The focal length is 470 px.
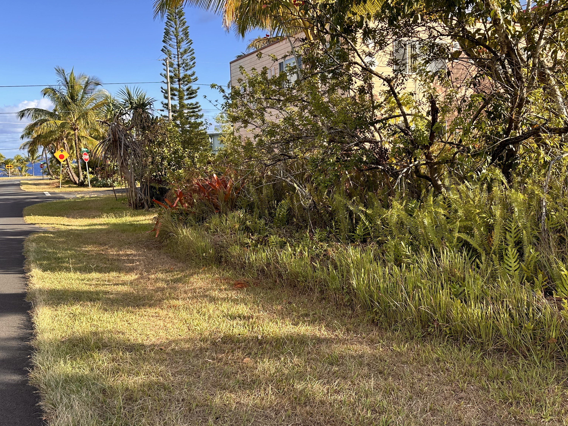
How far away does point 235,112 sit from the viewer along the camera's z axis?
8273 millimetres

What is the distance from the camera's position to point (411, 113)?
24.0ft

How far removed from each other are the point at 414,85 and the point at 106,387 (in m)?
10.3

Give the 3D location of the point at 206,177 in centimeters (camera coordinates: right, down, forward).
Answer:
(-170, -79, 1031)

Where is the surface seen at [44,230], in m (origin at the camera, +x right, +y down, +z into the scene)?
(-6.11, 0.43, 12.16)

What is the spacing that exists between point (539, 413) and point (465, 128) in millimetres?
3860

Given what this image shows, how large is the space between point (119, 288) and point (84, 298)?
534 millimetres

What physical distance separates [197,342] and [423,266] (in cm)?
227

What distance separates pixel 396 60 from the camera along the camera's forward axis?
6676 mm

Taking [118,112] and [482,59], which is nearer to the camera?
[482,59]

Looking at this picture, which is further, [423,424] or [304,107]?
[304,107]

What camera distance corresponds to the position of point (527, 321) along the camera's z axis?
3.77 meters

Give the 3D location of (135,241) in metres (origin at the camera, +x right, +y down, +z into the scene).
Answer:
(-3.00, 0.57, 9.63)

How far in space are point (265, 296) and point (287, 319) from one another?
0.83 m

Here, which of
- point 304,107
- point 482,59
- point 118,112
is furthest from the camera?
point 118,112

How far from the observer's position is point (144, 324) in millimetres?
4758

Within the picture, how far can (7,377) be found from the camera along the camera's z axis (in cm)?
386

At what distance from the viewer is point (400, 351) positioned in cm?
390

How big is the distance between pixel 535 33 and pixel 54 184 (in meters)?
41.6

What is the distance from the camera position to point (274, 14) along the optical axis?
8077 millimetres

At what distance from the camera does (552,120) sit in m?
6.03

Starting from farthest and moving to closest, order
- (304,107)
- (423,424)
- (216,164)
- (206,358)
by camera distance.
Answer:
(216,164), (304,107), (206,358), (423,424)

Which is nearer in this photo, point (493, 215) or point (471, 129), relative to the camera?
point (493, 215)
